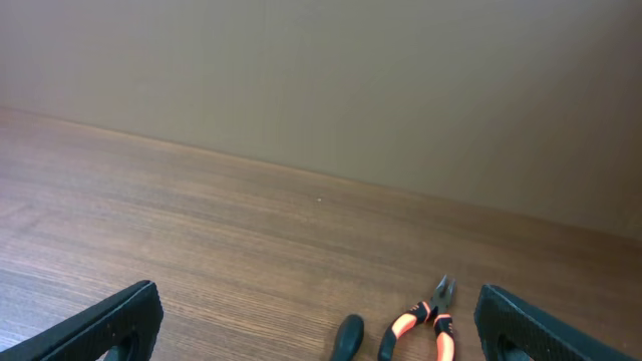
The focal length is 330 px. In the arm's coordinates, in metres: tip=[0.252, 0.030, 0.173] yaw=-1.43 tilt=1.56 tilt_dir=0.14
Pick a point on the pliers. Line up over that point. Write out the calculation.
Pliers: pixel (419, 321)
Spot straight below the gripper: below the picture
Offset right in the picture ≈ 0.133 m
Offset up in the picture ≈ 0.166 m
Picture right, in the arm's axes = (cos(yaw), sin(yaw)) = (cos(-1.43), sin(-1.43)) = (0.140, -0.990)
Picture up, in the arm's axes = (-sin(yaw), cos(yaw)) = (0.990, 0.140)
Move = offset right * picture right + offset up * picture up = 0.133 * (0.140, -0.990) + 0.166 * (0.990, 0.140) = (0.183, -0.108) m
Goal = tip + move = (0.252, 0.030) + (0.183, -0.108) = (0.435, -0.078) m
Distance to move = sqrt(0.183^2 + (-0.108)^2) = 0.212 m
Already lined up (within 0.02 m)? 0.212 >= 0.02, so no
